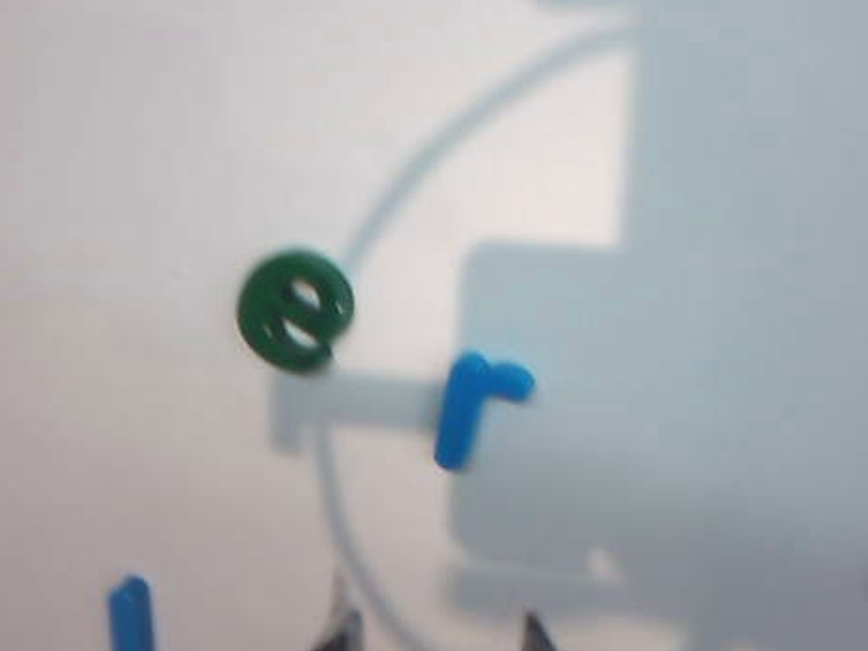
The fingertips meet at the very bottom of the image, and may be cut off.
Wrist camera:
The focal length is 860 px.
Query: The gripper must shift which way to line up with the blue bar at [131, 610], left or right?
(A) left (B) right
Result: (A)
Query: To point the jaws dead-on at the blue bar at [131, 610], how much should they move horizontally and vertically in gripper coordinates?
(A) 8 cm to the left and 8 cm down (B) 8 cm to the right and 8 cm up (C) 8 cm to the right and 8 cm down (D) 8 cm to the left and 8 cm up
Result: (A)
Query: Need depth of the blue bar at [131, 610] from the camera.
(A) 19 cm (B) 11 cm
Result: (A)
